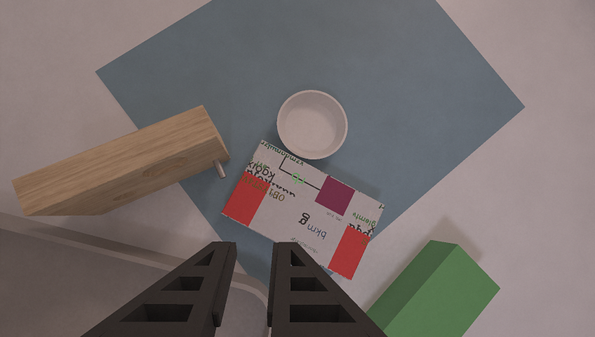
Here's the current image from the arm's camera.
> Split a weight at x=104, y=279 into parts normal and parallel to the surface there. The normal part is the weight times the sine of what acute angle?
90°.
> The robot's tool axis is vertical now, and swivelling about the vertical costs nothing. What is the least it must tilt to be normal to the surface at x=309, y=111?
0°.
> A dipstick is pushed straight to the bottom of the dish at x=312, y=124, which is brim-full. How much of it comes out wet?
11 mm.
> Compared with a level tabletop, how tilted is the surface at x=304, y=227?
0°.
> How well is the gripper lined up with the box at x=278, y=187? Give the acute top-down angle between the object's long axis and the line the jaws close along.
27°.
